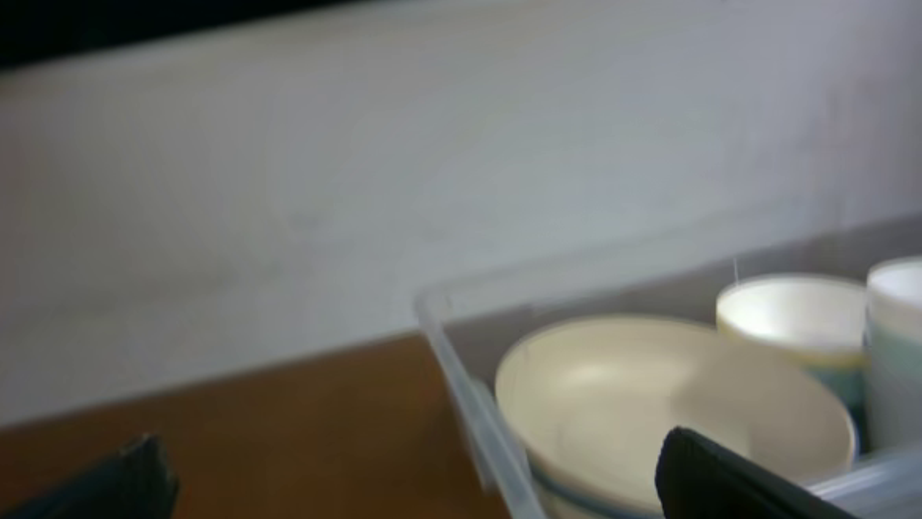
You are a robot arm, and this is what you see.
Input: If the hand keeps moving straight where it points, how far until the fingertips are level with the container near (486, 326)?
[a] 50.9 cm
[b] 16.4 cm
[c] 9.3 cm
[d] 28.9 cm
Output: d
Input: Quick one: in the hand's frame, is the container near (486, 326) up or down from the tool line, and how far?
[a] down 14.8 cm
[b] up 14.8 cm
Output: a
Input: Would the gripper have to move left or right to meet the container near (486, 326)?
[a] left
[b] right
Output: b
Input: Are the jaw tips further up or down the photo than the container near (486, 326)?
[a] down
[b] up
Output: a
